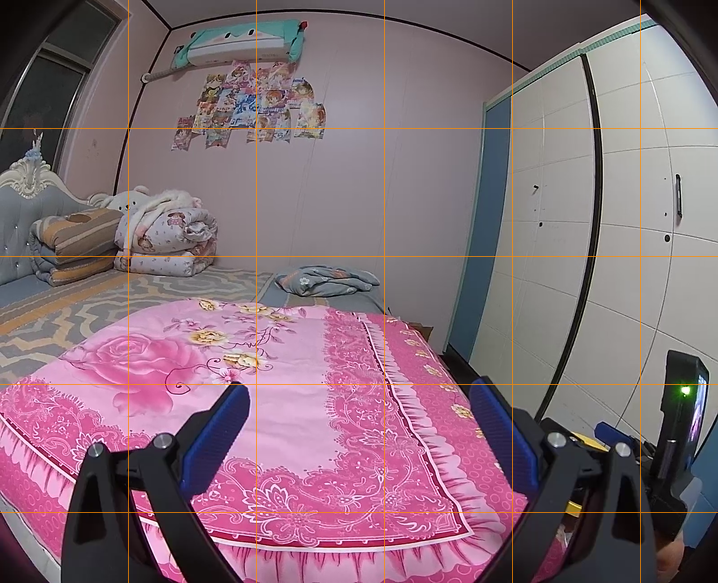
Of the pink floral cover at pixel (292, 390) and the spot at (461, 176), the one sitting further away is the spot at (461, 176).
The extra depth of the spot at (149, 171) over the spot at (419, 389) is 1.01 meters.
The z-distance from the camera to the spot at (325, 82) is 1.52 meters.
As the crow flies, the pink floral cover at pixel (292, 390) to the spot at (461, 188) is 1.88 meters.
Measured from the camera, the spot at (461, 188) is 1.80 meters away.
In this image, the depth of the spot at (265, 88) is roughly 1.49 meters.
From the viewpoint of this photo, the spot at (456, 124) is 1.66 meters away.
